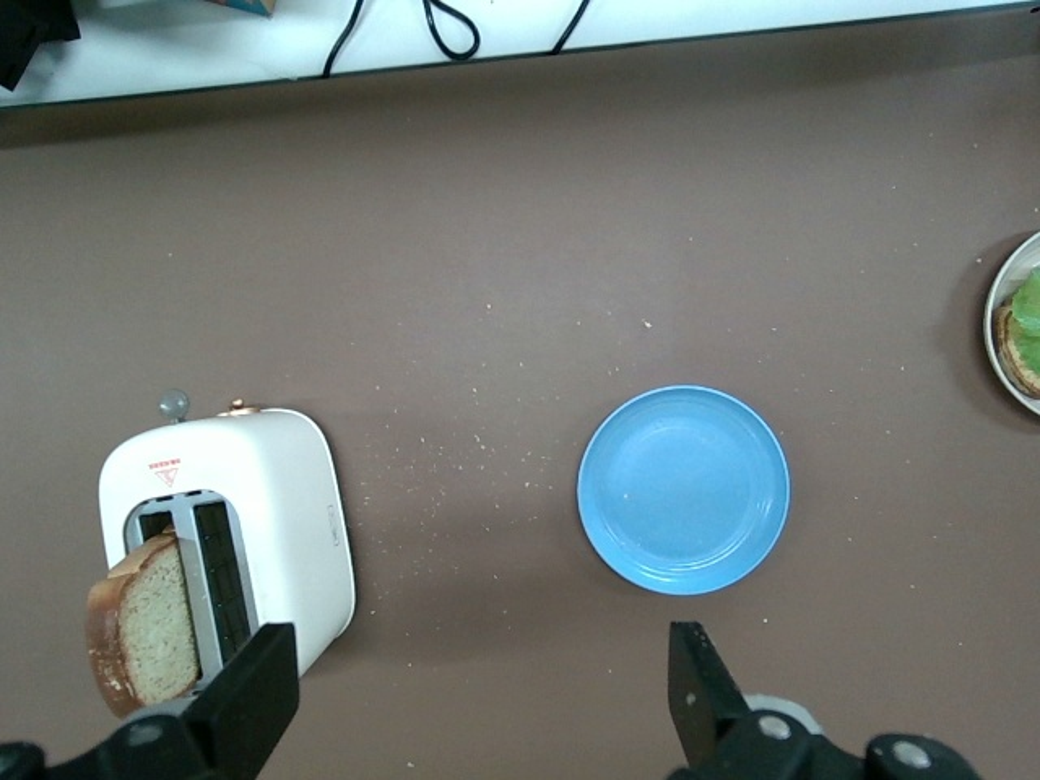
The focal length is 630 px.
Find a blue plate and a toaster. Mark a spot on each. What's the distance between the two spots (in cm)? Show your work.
Blue plate: at (684, 480), depth: about 60.5 cm
Toaster: at (239, 480), depth: about 45.9 cm
Gap across the image: about 36.3 cm
Depth gap = 60.5 - 45.9 = 14.6 cm
Total distance = sqrt(gap across the image^2 + depth gap^2) = sqrt(36.3^2 + 14.6^2) = 39.1 cm
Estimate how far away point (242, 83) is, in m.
0.614
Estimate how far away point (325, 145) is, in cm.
61.4
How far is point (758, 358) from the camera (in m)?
0.609
